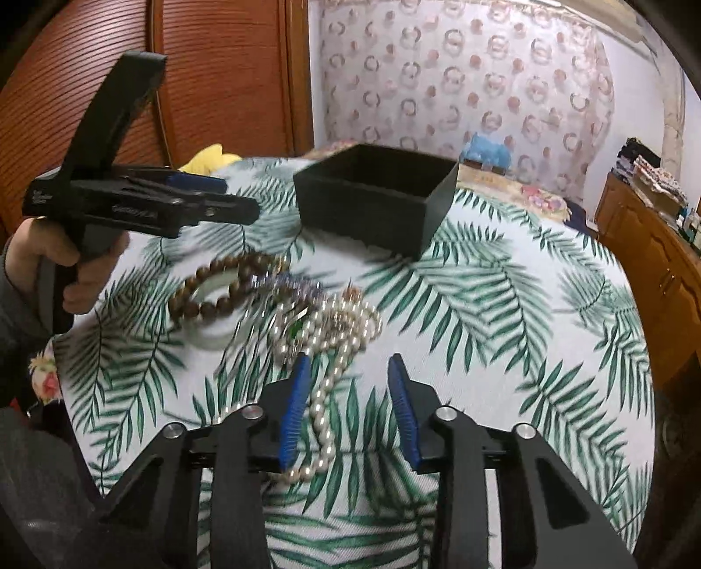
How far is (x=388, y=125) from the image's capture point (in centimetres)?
183.7

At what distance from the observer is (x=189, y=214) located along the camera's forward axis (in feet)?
0.399

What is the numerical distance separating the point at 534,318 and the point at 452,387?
95 millimetres

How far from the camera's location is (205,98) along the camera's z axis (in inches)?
29.37

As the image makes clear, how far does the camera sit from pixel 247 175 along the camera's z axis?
1.318 feet

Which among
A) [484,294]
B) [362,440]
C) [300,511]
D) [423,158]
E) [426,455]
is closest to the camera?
[426,455]

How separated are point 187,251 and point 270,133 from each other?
3.918ft

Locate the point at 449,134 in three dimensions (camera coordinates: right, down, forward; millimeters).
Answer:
(752, -1212, 1667)

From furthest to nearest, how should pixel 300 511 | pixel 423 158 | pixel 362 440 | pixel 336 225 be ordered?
pixel 423 158, pixel 336 225, pixel 362 440, pixel 300 511

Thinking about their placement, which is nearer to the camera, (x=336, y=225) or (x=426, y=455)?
(x=426, y=455)

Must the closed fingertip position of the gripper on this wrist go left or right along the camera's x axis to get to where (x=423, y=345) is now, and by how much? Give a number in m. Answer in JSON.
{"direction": "right", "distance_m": 0.046}

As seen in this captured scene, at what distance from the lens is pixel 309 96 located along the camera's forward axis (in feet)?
6.160

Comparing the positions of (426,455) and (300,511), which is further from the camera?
(300,511)

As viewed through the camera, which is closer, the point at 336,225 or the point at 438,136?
the point at 336,225

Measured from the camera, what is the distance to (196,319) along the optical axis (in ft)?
0.611

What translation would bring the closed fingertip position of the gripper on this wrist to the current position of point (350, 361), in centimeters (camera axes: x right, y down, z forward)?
(0.0, 0.3, 3.0)

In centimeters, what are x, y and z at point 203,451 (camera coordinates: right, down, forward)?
(-4.3, 4.6, 6.1)

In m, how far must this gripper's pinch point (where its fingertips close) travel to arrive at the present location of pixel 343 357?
0.027

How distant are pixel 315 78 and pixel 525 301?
251.1 cm

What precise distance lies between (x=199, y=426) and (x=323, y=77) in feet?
8.300

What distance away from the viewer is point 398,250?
22.6 centimetres

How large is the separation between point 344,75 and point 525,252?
2.282m

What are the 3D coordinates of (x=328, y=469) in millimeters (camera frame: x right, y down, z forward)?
(-10, 87, 115)

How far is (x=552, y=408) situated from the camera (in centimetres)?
12.2

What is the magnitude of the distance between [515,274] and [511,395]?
0.120 m

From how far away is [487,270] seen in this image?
0.694 ft

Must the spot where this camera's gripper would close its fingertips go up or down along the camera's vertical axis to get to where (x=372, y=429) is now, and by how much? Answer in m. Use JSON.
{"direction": "down", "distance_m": 0.034}
